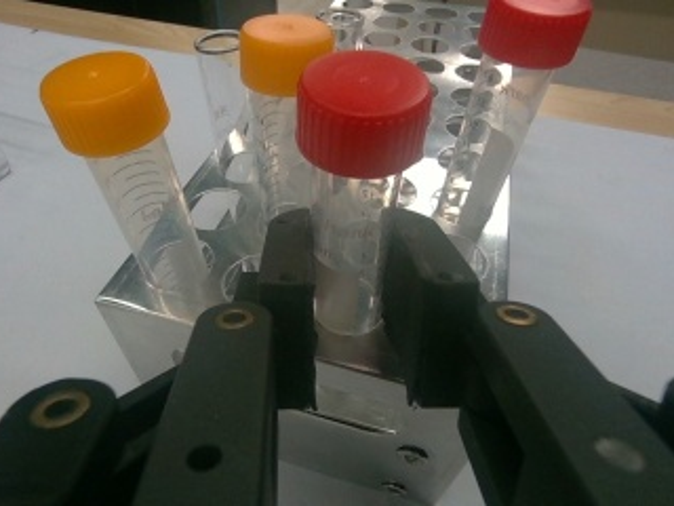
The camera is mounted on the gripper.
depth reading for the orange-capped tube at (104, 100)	3.1in.
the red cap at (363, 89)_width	0.7in.
